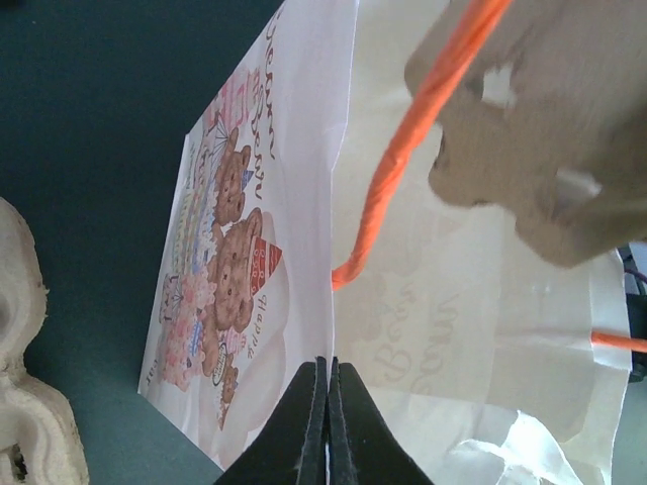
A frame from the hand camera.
[INFO] larger camera distance the spot at pixel [270, 196] or the spot at pixel [155, 173]: the spot at pixel [155, 173]
[INFO] the spot at pixel [269, 190] depth estimate: 0.14 m
[INFO] depth reading for the spot at pixel [6, 225]: 0.21 m
[INFO] the spot at pixel [158, 278]-the spot at pixel [11, 275] closer to camera: the spot at pixel [11, 275]
